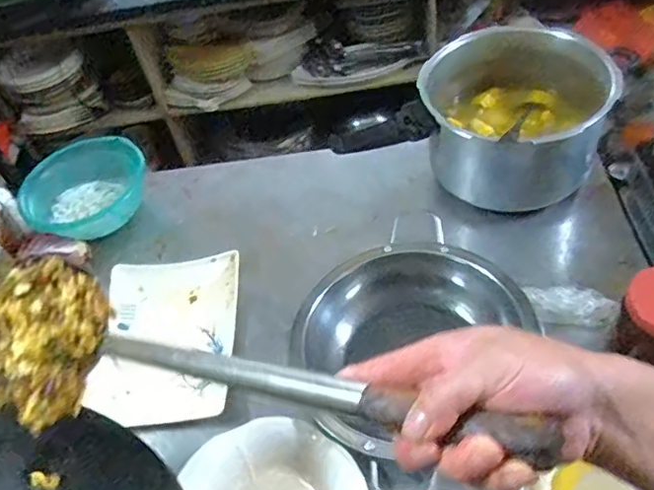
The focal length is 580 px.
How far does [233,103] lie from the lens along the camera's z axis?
1837 millimetres

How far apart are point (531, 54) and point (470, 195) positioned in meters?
0.245

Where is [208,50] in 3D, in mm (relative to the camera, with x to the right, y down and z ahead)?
(-346, -568, 1732)

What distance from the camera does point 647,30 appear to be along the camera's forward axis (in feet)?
5.487

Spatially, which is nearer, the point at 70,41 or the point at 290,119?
the point at 70,41

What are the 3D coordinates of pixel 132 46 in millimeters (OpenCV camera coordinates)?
(-545, -555, 1664)

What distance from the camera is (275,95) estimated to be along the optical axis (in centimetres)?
183.7

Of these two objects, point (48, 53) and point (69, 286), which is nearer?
point (69, 286)

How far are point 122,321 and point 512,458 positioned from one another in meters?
0.668

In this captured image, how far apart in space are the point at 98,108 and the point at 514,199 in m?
1.345

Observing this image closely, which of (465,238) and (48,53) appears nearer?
(465,238)

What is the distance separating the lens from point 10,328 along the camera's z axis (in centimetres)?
46.6

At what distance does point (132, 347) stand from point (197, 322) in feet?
1.159

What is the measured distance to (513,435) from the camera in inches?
10.68

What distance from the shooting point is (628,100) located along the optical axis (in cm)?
184.0

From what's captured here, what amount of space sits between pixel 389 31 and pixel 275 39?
0.330 metres

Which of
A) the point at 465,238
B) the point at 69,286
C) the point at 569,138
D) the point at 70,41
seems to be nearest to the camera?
the point at 69,286

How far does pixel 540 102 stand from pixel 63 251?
74.6cm

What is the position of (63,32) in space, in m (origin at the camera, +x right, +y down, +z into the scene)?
(-0.717, -0.579, 1.620)

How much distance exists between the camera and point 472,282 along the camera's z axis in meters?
0.711

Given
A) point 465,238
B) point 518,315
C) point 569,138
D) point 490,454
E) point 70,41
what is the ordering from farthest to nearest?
point 70,41, point 465,238, point 569,138, point 518,315, point 490,454

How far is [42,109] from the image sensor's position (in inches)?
67.88

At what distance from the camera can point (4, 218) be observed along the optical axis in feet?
2.882
